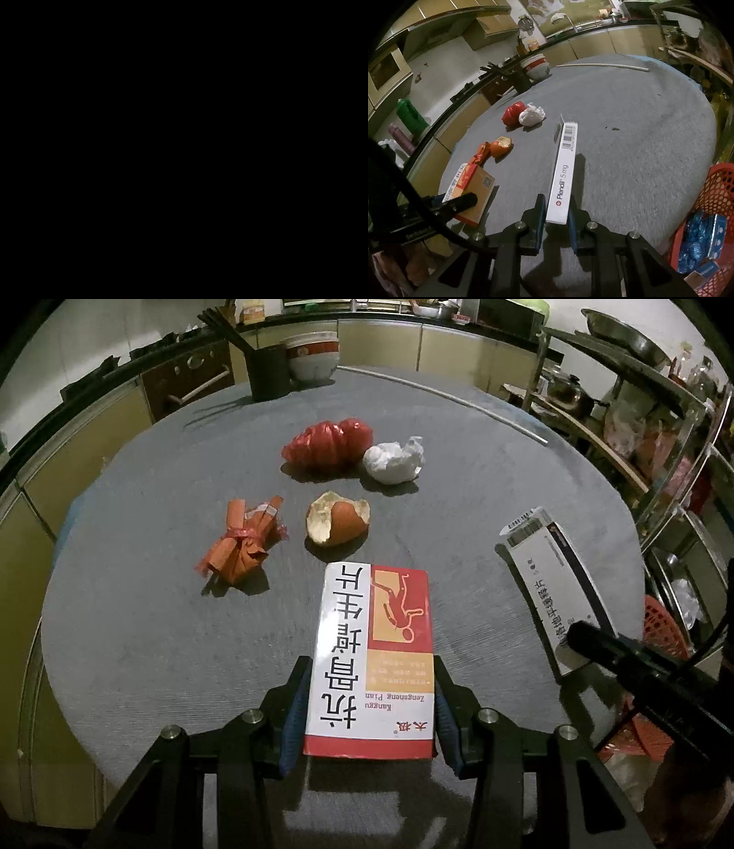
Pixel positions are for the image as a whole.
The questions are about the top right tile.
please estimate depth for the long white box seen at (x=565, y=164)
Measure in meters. 0.113 m
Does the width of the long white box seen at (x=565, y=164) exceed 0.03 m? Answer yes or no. no
